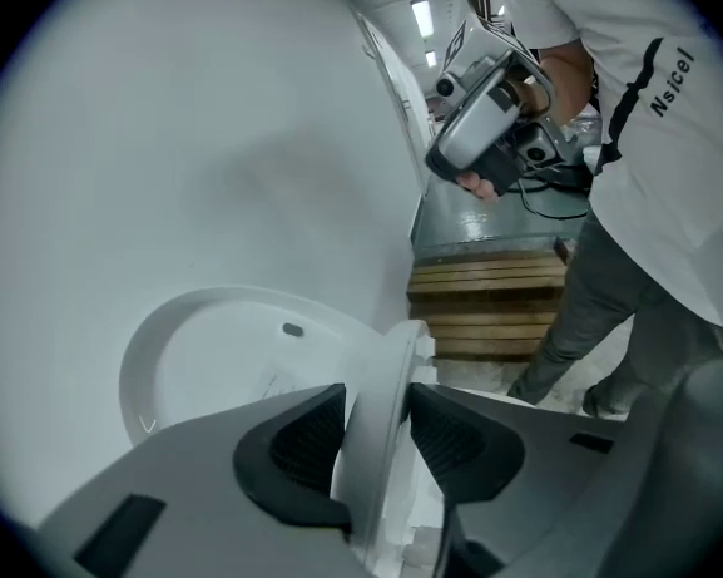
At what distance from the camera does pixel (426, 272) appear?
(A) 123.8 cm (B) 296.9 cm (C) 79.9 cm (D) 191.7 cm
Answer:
(A) 123.8 cm
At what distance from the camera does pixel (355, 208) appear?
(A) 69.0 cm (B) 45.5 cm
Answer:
(A) 69.0 cm
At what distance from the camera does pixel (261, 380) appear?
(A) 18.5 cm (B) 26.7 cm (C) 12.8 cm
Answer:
(B) 26.7 cm
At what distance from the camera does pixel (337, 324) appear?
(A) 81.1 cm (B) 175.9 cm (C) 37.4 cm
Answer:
(C) 37.4 cm
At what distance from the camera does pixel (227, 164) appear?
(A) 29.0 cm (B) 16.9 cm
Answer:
(A) 29.0 cm
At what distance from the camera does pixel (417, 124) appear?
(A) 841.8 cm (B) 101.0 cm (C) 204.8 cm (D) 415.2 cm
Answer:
(C) 204.8 cm
